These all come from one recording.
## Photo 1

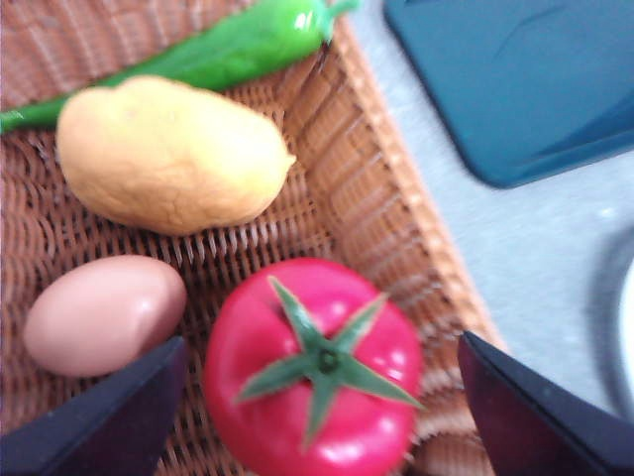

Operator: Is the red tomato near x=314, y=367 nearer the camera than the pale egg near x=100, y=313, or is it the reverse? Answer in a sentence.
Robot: It looks like the red tomato is nearer.
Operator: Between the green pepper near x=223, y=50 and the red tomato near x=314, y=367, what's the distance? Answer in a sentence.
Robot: I get 15.5cm.
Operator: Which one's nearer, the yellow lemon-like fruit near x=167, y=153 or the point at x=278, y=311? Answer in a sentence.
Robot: That's the point at x=278, y=311.
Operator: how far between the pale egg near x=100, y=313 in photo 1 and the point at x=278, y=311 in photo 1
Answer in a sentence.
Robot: They're about 7.1cm apart.
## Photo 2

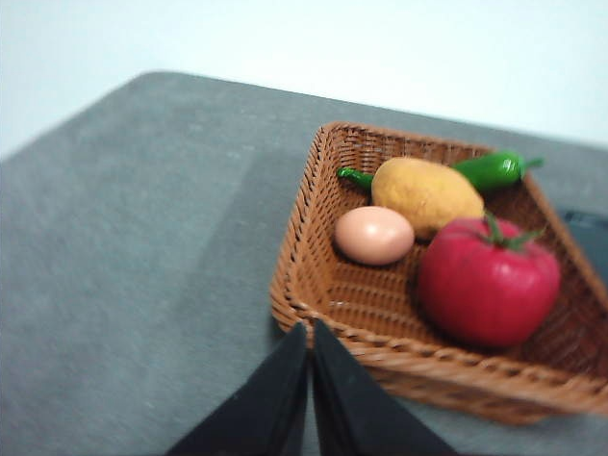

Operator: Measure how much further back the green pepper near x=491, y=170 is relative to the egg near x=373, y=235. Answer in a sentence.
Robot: That's about 7.3cm.
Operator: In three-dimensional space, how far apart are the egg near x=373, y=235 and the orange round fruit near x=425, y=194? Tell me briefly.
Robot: About 6.0cm, straight-line.
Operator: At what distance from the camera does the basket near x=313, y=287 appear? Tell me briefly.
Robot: About 27.0cm from the camera.
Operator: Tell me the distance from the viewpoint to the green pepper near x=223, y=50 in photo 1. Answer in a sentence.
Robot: The camera is 21.5cm from the green pepper near x=223, y=50 in photo 1.
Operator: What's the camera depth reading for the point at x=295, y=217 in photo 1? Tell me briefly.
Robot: Depth: 23.7cm.
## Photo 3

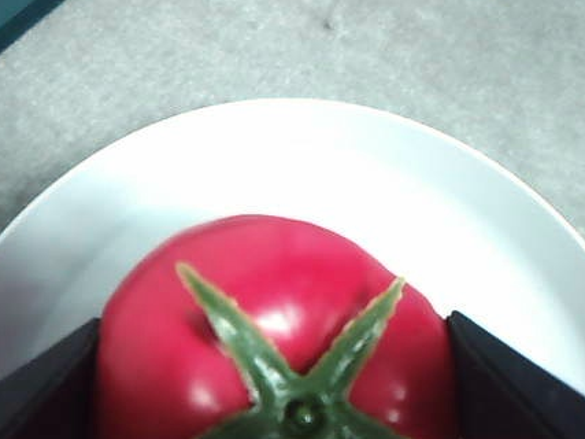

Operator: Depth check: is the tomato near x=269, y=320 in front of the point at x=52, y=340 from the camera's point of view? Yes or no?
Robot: Yes.
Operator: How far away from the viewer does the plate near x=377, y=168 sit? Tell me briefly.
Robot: Looks like 19.8cm.
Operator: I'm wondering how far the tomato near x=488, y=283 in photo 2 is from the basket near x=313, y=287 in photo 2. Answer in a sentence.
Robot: It's about 10.0cm.
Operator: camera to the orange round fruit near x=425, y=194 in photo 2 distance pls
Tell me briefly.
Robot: Around 33.5cm.
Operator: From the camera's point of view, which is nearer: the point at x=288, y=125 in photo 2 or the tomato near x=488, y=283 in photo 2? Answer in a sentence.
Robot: The tomato near x=488, y=283 in photo 2 is closer to the camera.
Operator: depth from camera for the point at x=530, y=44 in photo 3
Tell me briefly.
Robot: Looks like 23.9cm.
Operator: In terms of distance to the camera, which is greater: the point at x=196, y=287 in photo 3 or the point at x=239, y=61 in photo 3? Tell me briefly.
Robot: Looks like the point at x=239, y=61 in photo 3.
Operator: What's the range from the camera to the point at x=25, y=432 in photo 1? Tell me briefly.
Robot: Roughly 7.7cm from the viewpoint.
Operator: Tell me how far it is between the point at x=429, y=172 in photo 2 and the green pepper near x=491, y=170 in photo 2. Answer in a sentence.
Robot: The distance is about 7.2cm.
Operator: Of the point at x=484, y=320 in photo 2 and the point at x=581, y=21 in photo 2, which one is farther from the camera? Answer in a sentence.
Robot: The point at x=581, y=21 in photo 2 is the farther one.
